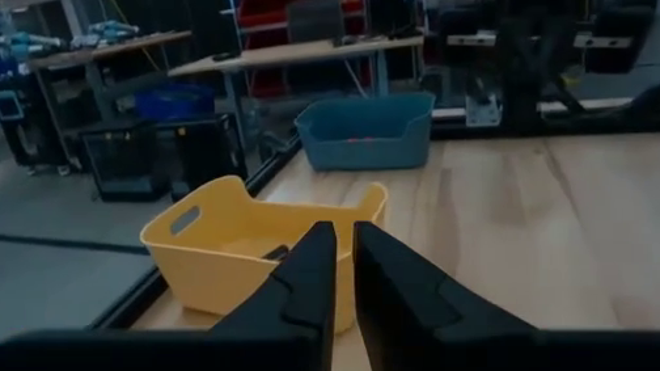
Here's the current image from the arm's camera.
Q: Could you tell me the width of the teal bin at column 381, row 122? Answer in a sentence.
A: In reality, the teal bin at column 381, row 122 is 185 millimeters wide.
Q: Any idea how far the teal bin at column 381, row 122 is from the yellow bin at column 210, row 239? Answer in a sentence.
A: Between the teal bin at column 381, row 122 and the yellow bin at column 210, row 239, the distance is 379 millimeters.
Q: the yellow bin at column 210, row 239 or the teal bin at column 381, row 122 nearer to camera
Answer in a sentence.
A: Between the yellow bin at column 210, row 239 and the teal bin at column 381, row 122, the one that comes first in depth is the yellow bin.
